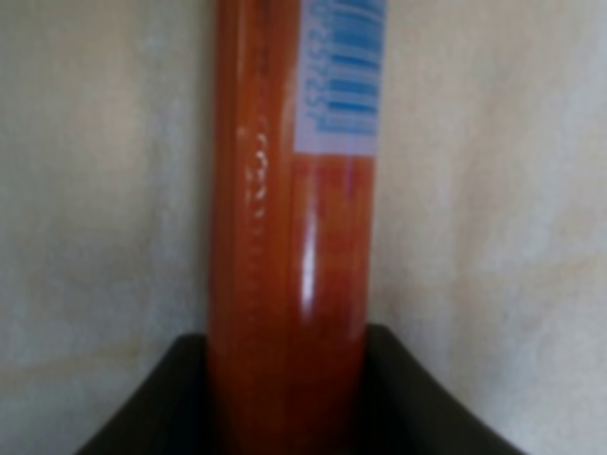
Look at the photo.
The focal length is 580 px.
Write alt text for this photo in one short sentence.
Blurry close-up of a shiny red-orange cylindrical object with a barcode, between dark gripper fingers.
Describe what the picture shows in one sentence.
A glossy reddish-orange tube-like object with a blue and white barcode lies on a pale beige surface, with black gripper fingers on either side of its lower end.
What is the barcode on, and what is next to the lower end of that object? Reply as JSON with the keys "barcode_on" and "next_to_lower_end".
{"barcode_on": "red-orange cylindrical object", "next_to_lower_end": "black gripper fingers"}
i need the depth for the point located at (289, 237)
Roughly is fine.
9cm
In this image, is the point at (397, 55) over 19cm away from the camera? (Y/N)
N
